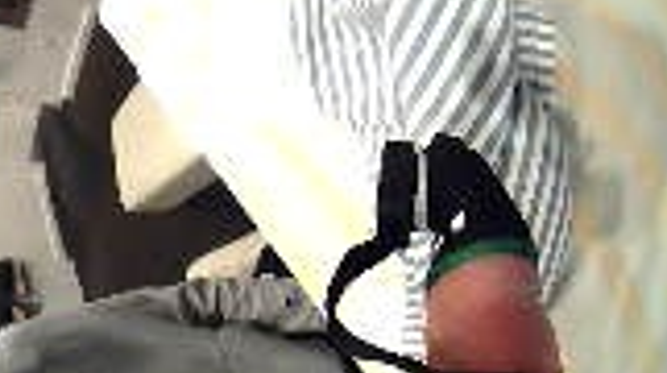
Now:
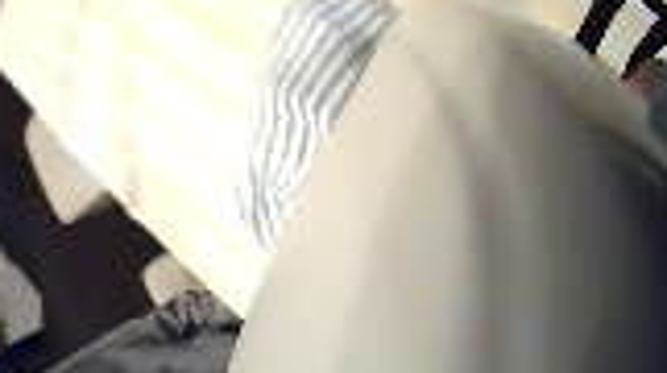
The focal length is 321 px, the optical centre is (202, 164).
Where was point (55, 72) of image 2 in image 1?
[150, 10]
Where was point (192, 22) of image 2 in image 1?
out of view
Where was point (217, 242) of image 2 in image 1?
[268, 148]
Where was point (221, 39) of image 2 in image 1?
out of view
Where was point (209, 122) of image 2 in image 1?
[281, 16]
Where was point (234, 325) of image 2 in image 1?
[268, 322]
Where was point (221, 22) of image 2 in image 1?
out of view
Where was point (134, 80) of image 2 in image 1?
out of view
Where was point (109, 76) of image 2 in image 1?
out of view
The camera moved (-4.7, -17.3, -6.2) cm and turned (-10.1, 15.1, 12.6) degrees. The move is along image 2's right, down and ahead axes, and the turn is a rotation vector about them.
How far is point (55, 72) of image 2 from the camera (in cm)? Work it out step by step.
In image 1: (150, 10)
Lens distortion: too large to triangulate
Depth by eye ~ 50.6 cm
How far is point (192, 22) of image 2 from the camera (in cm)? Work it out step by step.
In image 1: out of view, so can't triangulate
Depth by eye ~ 34.0 cm
